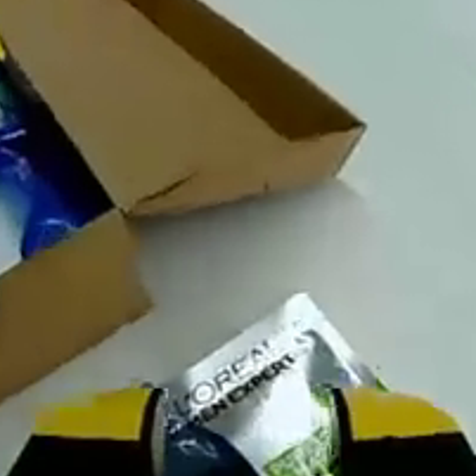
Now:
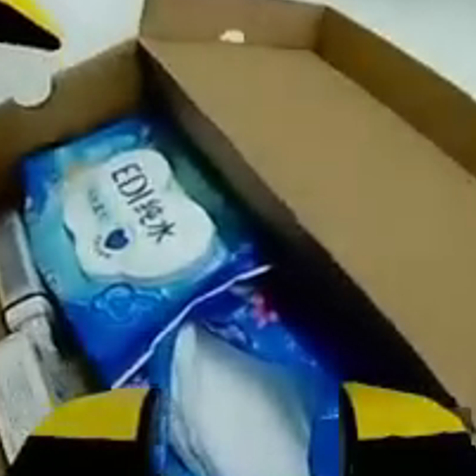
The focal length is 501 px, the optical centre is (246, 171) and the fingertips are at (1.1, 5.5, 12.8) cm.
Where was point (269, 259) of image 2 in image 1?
[26, 126]
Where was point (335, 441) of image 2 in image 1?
[42, 237]
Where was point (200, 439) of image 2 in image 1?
out of view
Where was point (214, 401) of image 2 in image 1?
out of view
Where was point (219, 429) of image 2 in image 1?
out of view
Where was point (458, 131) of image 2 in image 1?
[205, 42]
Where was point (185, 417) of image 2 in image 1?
out of view
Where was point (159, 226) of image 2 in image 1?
out of view
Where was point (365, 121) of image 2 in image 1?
[131, 37]
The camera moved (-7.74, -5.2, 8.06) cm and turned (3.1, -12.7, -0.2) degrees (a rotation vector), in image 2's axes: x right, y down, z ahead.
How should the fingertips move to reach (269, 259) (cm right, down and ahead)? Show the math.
In image 1: (26, 126)
Lens distortion: too large to triangulate
Estimated depth: about 22.5 cm
Right of the camera = (x - centre x) * depth / focal length = (269 - 246) * 22.5 / 501 = 1.0 cm
Down from the camera = (y - centre y) * depth / focal length = (259 - 171) * 22.5 / 501 = 4.0 cm
From the fingertips = (right, down, depth) - fingertips = (1.0, 4.0, 22.5) - (1.1, 5.5, 12.8) = (-0.1, -1.5, 9.7) cm
Between the fingers? no
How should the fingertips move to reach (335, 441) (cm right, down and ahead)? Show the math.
In image 1: (42, 237)
Lens distortion: too large to triangulate
Estimated depth: about 16.2 cm
Right of the camera: about 3.3 cm
Down from the camera: about 9.9 cm
From the fingertips = (right, down, depth) - fingertips = (3.3, 9.9, 16.2) - (1.1, 5.5, 12.8) = (2.2, 4.4, 3.4) cm
Between the fingers? no
